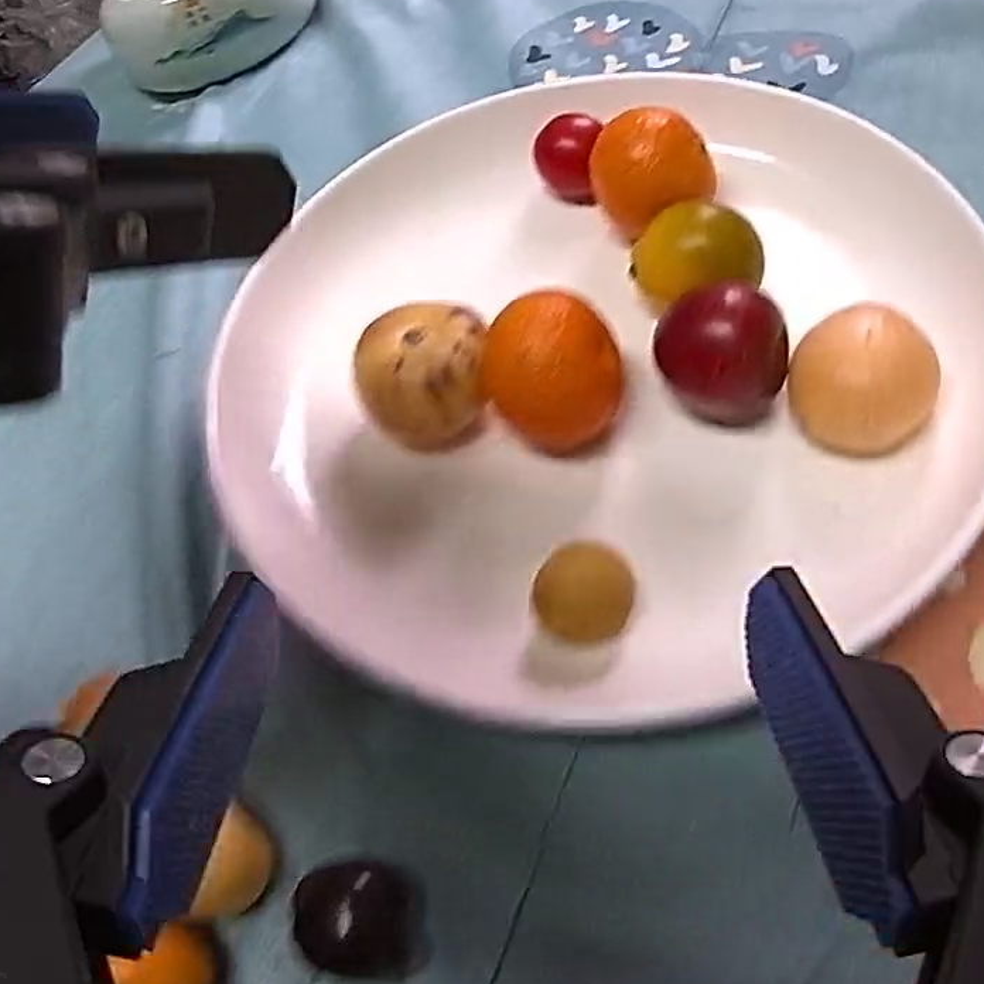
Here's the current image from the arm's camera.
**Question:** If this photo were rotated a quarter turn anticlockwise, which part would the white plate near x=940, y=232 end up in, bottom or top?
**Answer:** top

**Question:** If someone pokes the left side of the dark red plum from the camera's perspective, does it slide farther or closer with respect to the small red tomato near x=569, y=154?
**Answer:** farther

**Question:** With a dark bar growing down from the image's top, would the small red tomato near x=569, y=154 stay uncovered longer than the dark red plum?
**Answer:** no

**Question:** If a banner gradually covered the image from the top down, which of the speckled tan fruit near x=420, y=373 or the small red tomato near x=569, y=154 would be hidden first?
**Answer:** the small red tomato

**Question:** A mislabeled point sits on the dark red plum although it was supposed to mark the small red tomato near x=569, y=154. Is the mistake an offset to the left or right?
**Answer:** right

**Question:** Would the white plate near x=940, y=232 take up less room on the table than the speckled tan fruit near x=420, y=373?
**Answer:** no

